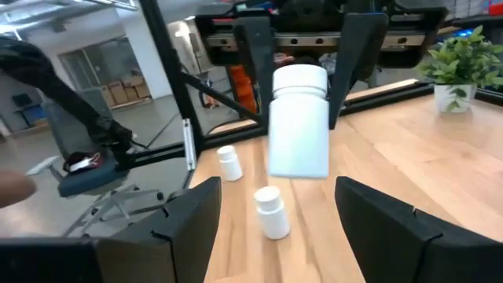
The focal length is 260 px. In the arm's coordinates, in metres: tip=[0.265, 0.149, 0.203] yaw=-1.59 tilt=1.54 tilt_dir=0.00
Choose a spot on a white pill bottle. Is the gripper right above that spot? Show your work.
White pill bottle: pixel (299, 156)
Going straight down, the gripper lands: below the image
Gap right in the image: about 0.014 m
Gap up in the image: about 0.042 m
Image right, in the arm's axes = (cos(yaw), sin(yaw)) = (cos(-1.59), sin(-1.59)) = (-0.019, -1.000)
Image up, in the arm's axes = (-sin(yaw), cos(yaw)) = (1.000, -0.019)
Move = gap right * image right + gap up * image up = 0.014 * (-0.019, -1.000) + 0.042 * (1.000, -0.019) = (0.042, -0.015) m
Target = tip + move = (0.265, 0.149) + (0.042, -0.015) = (0.307, 0.134) m
Length of the move = sqrt(0.042^2 + (-0.015)^2) = 0.045 m
Lined up (within 0.02 m)? 0.045 >= 0.02, so no
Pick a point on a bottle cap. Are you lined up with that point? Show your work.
Bottle cap: pixel (268, 197)
Going straight down, the gripper lands: below the image
Gap right in the image: about -0.032 m
Gap up in the image: about 0.200 m
Image right, in the arm's axes = (cos(yaw), sin(yaw)) = (cos(-1.59), sin(-1.59)) = (-0.019, -1.000)
Image up, in the arm's axes = (-sin(yaw), cos(yaw)) = (1.000, -0.019)
Move = gap right * image right + gap up * image up = -0.032 * (-0.019, -1.000) + 0.200 * (1.000, -0.019) = (0.201, 0.028) m
Target = tip + move = (0.265, 0.149) + (0.201, 0.028) = (0.466, 0.177) m
Length of the move = sqrt(0.201^2 + 0.028^2) = 0.203 m
Lined up (within 0.02 m)? 0.203 >= 0.02, so no
